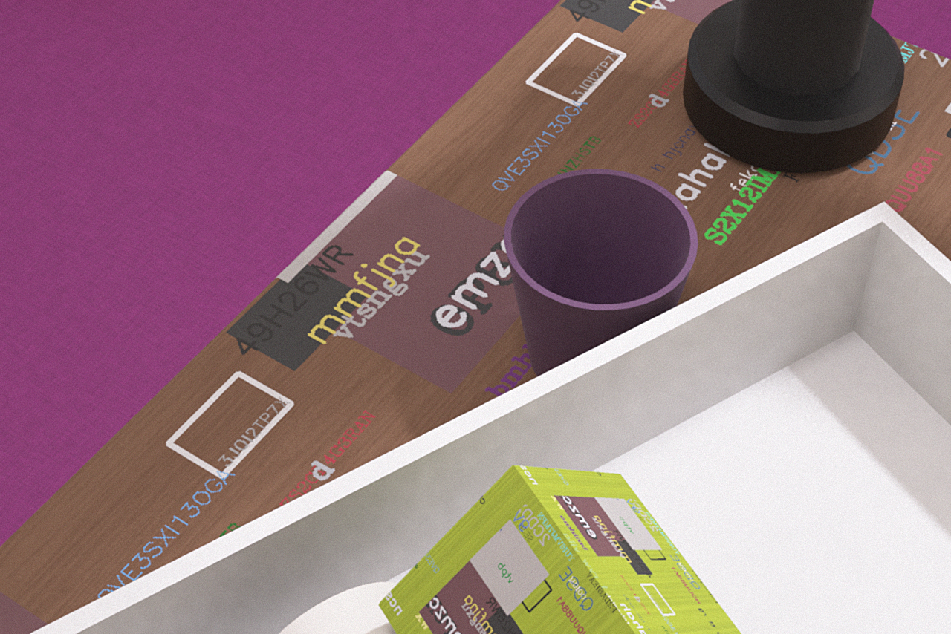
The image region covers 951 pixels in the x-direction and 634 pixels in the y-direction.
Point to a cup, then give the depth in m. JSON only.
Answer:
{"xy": [594, 260], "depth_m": 0.747}

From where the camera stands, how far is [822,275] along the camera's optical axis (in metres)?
0.702

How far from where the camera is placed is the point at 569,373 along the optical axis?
64.7 cm

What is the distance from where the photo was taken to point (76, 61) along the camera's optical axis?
2073 mm

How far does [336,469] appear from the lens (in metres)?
0.709

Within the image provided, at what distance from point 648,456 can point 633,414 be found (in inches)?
1.08

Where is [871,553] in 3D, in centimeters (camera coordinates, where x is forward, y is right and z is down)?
(67.7, 16.2, 9.7)

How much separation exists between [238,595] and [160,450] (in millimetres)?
121

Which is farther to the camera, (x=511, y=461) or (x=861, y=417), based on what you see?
(x=861, y=417)

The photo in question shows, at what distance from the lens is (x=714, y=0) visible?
913 millimetres

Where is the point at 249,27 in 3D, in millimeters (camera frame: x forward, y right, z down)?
(2115, -290, -371)

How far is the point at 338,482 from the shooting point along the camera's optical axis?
614 millimetres

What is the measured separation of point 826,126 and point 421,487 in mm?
296

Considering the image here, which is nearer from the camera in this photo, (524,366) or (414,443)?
(414,443)

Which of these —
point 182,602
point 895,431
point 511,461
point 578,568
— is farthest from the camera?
point 895,431

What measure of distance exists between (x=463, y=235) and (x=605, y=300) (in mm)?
82

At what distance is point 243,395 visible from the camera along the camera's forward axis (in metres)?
0.736

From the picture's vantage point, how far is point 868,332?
74.4cm
